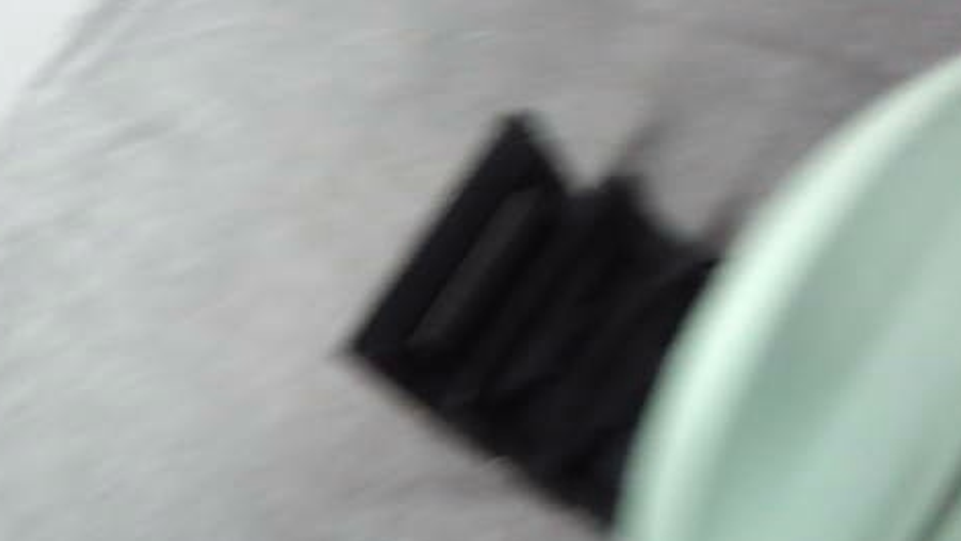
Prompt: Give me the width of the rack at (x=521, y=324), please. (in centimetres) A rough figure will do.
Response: 11 centimetres

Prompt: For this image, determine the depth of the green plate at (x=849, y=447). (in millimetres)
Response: 230 millimetres

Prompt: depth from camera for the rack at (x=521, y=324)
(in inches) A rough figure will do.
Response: 14 inches

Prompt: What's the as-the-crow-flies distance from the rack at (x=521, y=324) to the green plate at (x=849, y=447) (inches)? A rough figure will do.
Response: 6 inches

